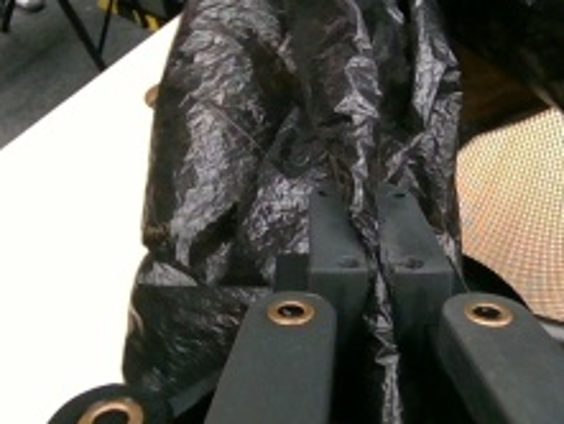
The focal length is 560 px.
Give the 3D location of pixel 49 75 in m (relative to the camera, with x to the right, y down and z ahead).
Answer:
(-0.665, -0.393, 1.616)

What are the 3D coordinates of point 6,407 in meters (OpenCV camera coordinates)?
(-0.189, 0.134, 0.393)

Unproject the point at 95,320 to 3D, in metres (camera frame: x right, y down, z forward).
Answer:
(-0.141, 0.082, 0.431)

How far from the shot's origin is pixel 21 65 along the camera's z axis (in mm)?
1642

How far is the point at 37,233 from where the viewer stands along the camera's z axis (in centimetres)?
48.3

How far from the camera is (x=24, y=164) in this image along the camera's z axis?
533 millimetres

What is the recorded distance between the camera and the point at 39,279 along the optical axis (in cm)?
45.4

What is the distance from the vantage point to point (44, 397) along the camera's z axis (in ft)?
1.30

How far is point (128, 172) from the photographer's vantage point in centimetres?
52.5

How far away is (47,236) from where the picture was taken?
481 millimetres

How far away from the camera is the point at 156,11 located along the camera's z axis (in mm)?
1824

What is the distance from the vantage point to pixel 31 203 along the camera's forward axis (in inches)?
19.84
